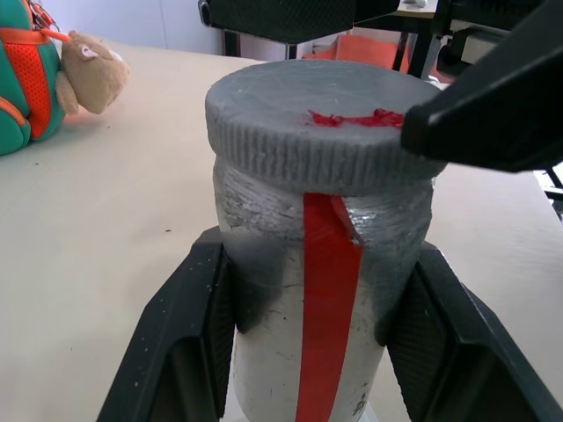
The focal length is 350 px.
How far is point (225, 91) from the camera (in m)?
0.066
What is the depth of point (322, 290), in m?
0.063
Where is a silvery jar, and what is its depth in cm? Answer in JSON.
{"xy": [265, 352], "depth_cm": 7.6}
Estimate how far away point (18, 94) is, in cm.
36.5
